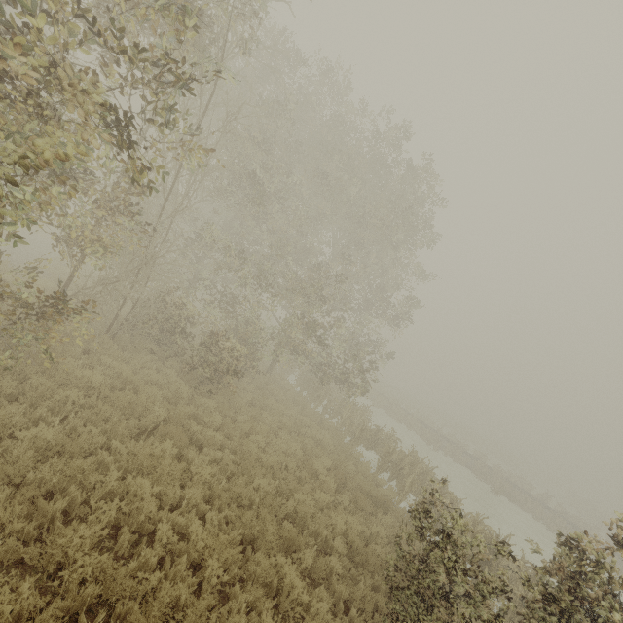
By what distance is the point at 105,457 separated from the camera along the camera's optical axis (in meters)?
6.26

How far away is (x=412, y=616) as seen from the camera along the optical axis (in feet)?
18.2

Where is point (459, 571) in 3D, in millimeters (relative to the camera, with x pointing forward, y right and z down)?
(5176, 2467, 4327)

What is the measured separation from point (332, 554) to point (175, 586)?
14.0ft

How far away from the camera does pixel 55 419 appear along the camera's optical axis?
648 centimetres

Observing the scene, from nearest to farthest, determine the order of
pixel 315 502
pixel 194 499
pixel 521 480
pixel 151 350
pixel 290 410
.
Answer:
1. pixel 194 499
2. pixel 315 502
3. pixel 151 350
4. pixel 290 410
5. pixel 521 480

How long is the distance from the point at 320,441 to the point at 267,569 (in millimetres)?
7732

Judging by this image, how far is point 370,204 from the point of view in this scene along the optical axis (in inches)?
611

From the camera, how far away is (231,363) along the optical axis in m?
12.1

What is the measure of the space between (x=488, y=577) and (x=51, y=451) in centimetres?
762

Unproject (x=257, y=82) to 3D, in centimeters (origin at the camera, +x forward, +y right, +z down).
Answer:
(1380, -239, -1015)

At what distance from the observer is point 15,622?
3621 mm

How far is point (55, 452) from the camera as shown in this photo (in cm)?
561

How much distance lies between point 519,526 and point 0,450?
29620 millimetres

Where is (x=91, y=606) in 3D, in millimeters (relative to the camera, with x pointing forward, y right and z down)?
(4168, -2950, 3953)

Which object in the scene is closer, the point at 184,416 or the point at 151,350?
the point at 184,416

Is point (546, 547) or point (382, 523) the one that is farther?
point (546, 547)

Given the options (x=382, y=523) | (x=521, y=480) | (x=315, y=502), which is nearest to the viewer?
(x=315, y=502)

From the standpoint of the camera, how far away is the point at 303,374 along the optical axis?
21.2 m

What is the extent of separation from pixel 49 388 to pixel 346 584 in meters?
8.08

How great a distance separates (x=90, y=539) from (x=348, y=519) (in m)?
6.38

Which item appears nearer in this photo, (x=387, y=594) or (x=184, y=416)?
(x=387, y=594)

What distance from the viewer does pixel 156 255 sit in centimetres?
992
